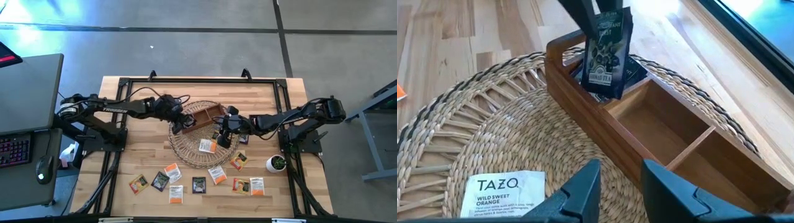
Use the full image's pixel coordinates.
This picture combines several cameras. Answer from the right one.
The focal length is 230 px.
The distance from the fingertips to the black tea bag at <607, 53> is 13cm.
